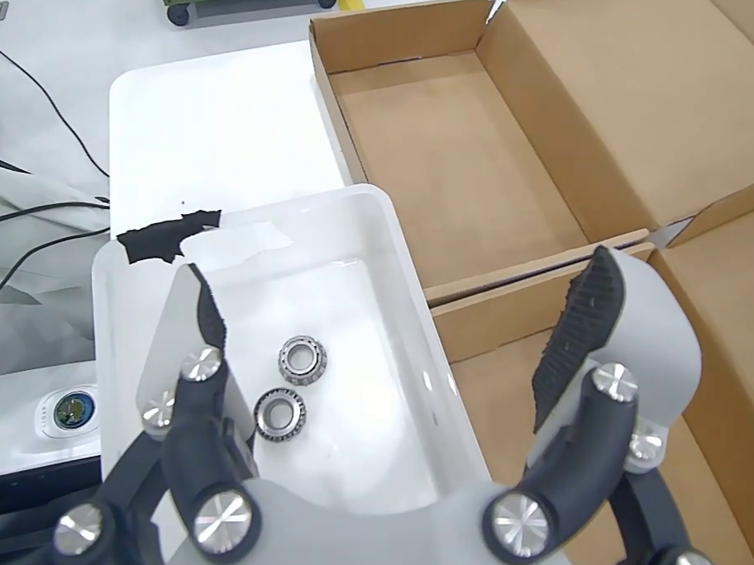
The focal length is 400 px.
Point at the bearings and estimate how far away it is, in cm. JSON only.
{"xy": [304, 357], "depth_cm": 31.1}
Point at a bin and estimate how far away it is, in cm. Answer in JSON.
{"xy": [406, 263], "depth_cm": 25.7}
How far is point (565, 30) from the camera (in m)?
0.401
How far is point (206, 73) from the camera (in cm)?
44.4
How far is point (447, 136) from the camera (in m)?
0.420
